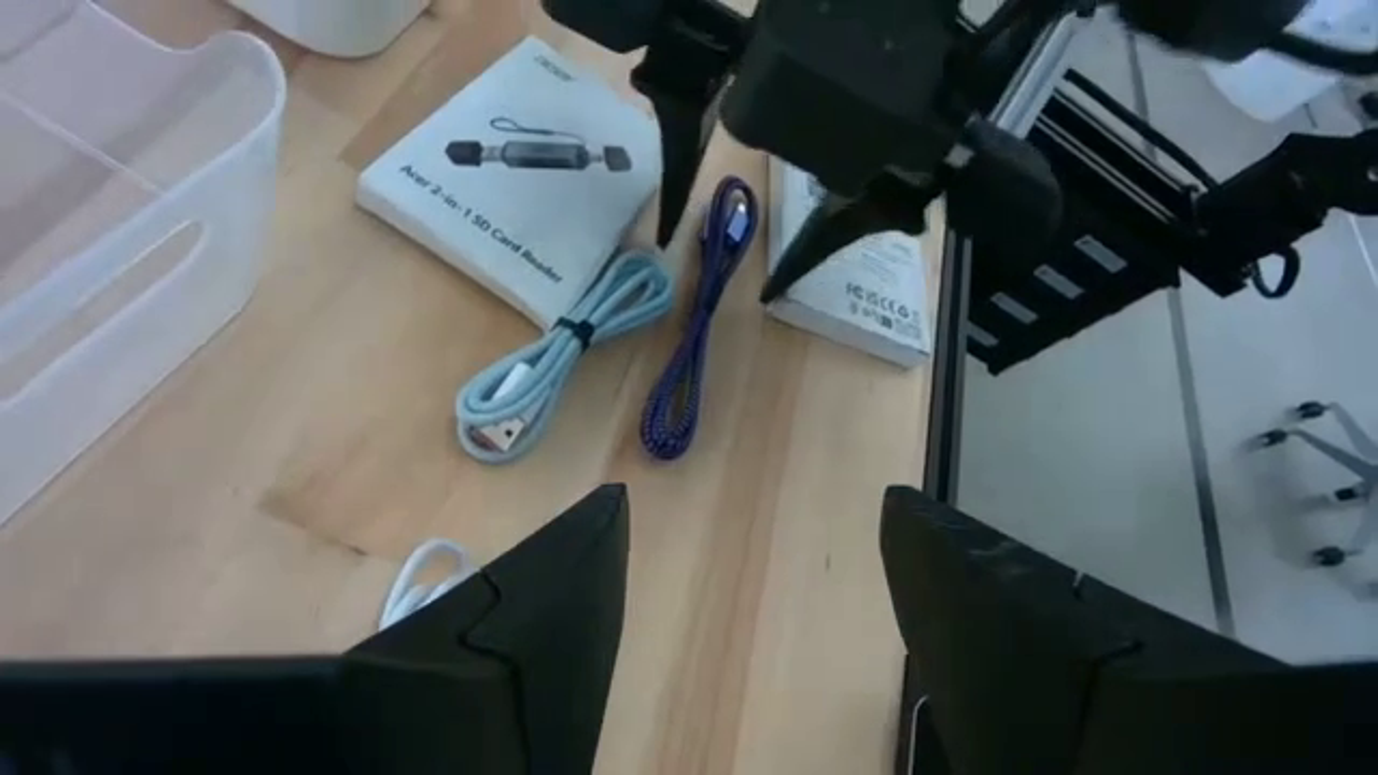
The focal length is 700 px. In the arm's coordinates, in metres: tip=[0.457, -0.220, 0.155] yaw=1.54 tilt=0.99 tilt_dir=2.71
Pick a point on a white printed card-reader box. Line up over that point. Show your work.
White printed card-reader box: at (511, 177)
Where the gripper would land: (499, 651)
Offset right in the image: about -0.027 m
Offset up in the image: about 0.167 m
Image right, in the arm's axes = (cos(yaw), sin(yaw)) = (cos(1.54), sin(1.54)) = (0.031, 1.000)
Image up, in the arm's axes = (-sin(yaw), cos(yaw)) = (-1.000, 0.031)
Move = offset right * image right + offset up * image up = -0.027 * (0.031, 1.000) + 0.167 * (-1.000, 0.031) = (-0.168, -0.022) m
Target = tip + move = (0.457, -0.220) + (-0.168, -0.022) = (0.289, -0.242) m
Distance to move = sqrt((-0.168)^2 + (-0.022)^2) = 0.169 m
Lined up to begin with (within 0.02 m)? 0.169 >= 0.02, so no
